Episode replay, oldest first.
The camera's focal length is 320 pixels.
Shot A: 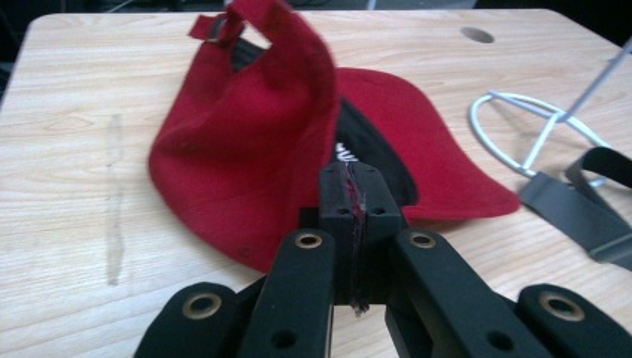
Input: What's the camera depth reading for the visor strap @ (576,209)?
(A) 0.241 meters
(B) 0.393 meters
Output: A
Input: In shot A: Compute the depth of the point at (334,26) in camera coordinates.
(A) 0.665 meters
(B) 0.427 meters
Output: B
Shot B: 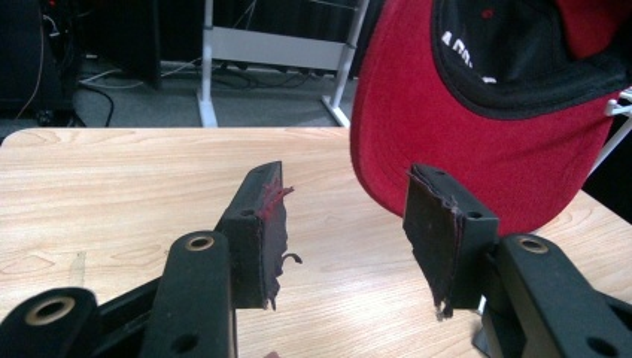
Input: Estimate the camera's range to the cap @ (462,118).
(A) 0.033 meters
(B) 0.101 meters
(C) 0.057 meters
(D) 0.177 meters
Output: D
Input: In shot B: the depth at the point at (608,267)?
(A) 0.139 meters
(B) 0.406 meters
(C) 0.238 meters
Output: B
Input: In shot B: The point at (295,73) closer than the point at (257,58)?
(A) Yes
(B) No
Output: B
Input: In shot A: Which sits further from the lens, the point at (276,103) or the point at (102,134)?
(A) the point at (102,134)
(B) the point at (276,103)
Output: A
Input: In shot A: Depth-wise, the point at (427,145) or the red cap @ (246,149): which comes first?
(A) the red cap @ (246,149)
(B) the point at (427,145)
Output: A
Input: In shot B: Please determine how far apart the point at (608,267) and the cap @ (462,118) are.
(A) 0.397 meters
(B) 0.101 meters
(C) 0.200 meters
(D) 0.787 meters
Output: A
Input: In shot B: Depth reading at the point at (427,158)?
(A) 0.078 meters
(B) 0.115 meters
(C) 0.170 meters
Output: C
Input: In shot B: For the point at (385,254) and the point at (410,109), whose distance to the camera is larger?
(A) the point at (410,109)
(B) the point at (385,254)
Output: B
